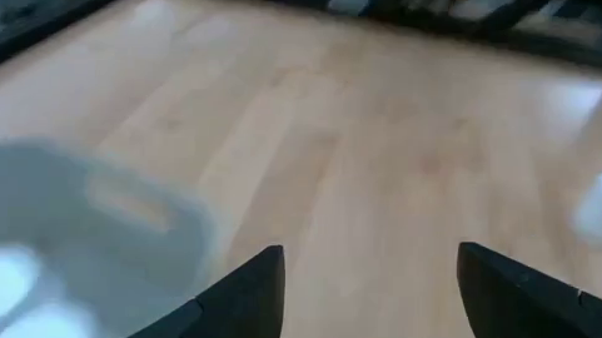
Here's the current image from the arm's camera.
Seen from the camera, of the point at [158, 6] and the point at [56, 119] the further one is the point at [158, 6].
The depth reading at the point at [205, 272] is 26.0 cm.
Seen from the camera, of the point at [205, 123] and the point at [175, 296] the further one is the point at [205, 123].
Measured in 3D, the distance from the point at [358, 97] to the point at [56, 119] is 28.5 cm.
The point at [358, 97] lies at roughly 43.6 cm from the camera.
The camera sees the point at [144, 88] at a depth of 41.8 cm.
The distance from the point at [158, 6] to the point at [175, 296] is 45.8 cm.
